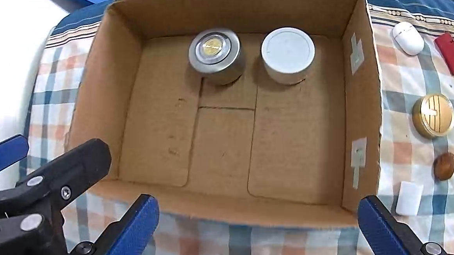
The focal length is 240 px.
Operator: Assuming x increases rightward, does the gold disc have a smaller x-coordinate than the image's centre pixel?
Robot: No.
Operator: A horizontal line sweeps down the photo from the top edge. Which of the gold disc or the red block @ (451, 53) does it touch first?
Robot: The red block.
Operator: Sweeping your eyes across from the right edge, would the gold disc be seen after or before the midpoint?
Robot: Before.
